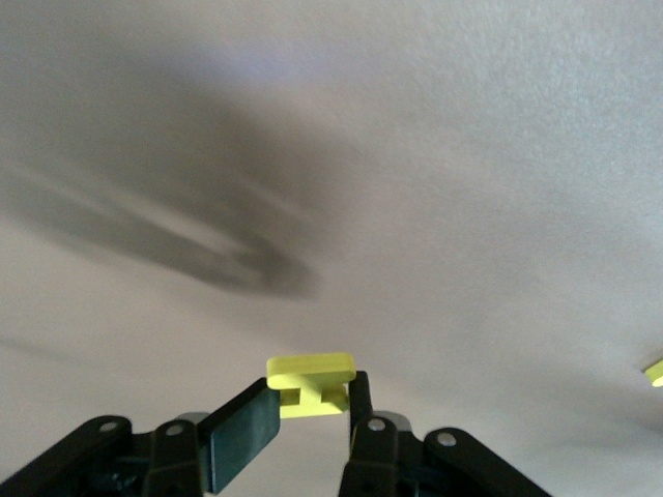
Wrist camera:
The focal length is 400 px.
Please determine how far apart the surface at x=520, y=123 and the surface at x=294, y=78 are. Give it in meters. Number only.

0.077

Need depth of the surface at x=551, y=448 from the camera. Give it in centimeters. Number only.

31.0

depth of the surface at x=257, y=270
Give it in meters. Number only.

0.179

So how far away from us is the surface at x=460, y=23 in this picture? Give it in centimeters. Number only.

11.4

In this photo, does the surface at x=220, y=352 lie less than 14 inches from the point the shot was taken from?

Yep

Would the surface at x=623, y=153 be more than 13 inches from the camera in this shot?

Nope

